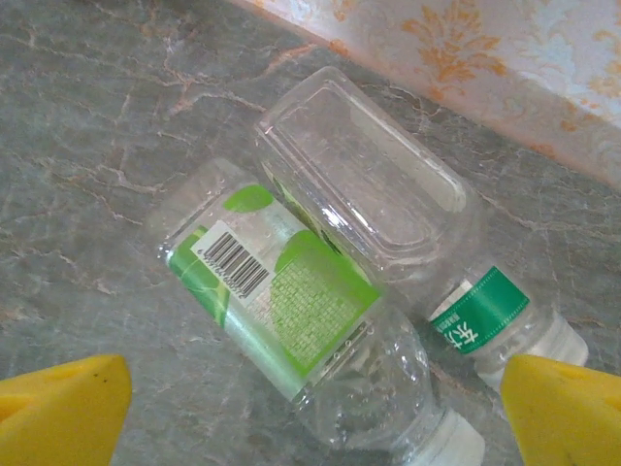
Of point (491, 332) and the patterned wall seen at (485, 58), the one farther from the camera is the patterned wall seen at (485, 58).
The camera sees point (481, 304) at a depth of 0.145m.
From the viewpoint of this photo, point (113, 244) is 0.219m away.
